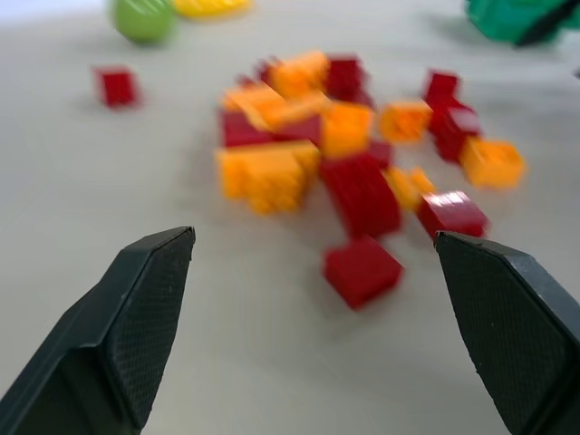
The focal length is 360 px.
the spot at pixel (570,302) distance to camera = 6.3 cm
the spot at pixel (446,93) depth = 32.9 cm
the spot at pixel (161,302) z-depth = 7.6 cm
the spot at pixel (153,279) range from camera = 7.2 cm
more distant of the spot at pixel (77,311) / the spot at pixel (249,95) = the spot at pixel (249,95)
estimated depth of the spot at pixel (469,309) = 8.4 cm
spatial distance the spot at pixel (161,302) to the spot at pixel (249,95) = 23.5 cm
